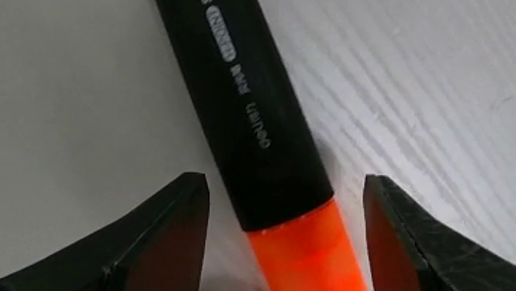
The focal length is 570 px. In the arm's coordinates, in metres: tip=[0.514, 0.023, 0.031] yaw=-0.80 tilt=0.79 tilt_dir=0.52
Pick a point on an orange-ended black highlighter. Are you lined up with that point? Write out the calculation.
Orange-ended black highlighter: at (233, 68)
Going straight down, the gripper lands at: (284, 185)
Offset right in the image: about -0.012 m
Offset up in the image: about 0.030 m
Image right, in the arm's axes = (cos(yaw), sin(yaw)) = (cos(-0.80), sin(-0.80)) = (0.697, -0.717)
Image up, in the arm's axes = (-sin(yaw), cos(yaw)) = (0.717, 0.697)
Move = offset right * image right + offset up * image up = -0.012 * (0.697, -0.717) + 0.030 * (0.717, 0.697) = (0.013, 0.030) m
Target = tip + move = (0.514, 0.023) + (0.013, 0.030) = (0.527, 0.053) m
Length of the move = sqrt(0.013^2 + 0.030^2) = 0.033 m
Lined up (within 0.02 m)? 0.033 >= 0.02, so no
